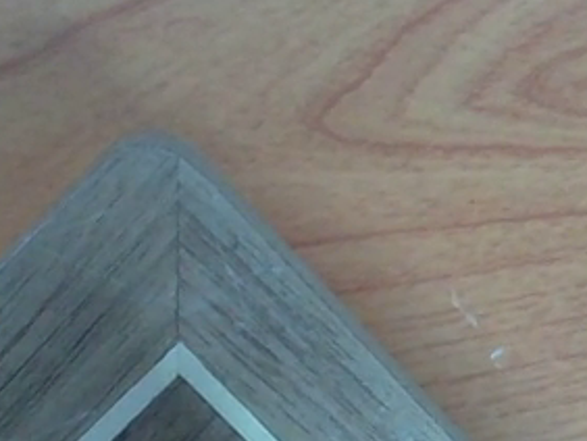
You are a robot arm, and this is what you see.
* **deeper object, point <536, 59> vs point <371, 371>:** Point <536, 59>
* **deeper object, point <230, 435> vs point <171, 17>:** Point <171, 17>
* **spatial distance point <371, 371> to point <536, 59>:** 6.3 cm
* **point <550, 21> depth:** 14.0 cm
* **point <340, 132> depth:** 13.3 cm
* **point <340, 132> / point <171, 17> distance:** 3.2 cm
